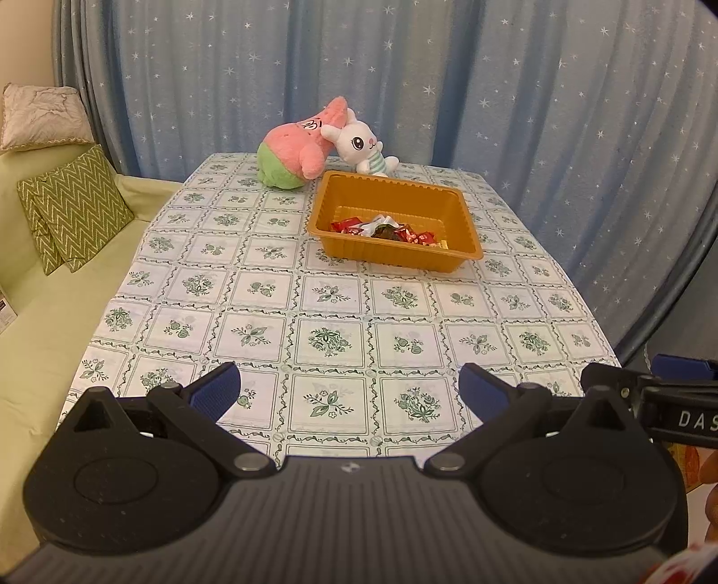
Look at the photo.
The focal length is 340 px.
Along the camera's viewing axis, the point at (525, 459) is 55 mm out.
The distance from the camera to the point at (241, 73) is 858 mm.
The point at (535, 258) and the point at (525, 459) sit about 643 mm from each other.
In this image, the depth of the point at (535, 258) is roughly 597 mm.
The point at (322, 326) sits 428 mm from the camera.
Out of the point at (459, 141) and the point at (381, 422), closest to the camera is the point at (381, 422).
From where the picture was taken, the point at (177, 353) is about 366 mm away.
